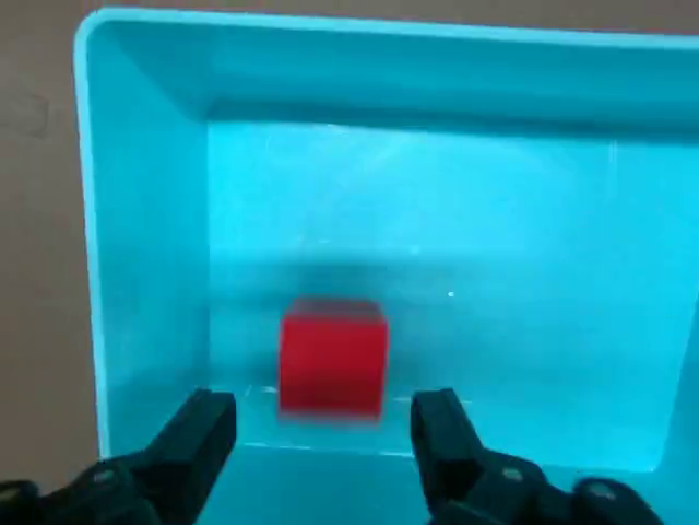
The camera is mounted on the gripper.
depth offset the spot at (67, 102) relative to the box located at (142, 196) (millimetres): 54
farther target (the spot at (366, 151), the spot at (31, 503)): spot at (366, 151)
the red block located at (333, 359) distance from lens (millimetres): 215
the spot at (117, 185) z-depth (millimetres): 169
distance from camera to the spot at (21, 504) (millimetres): 83
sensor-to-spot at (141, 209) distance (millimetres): 186
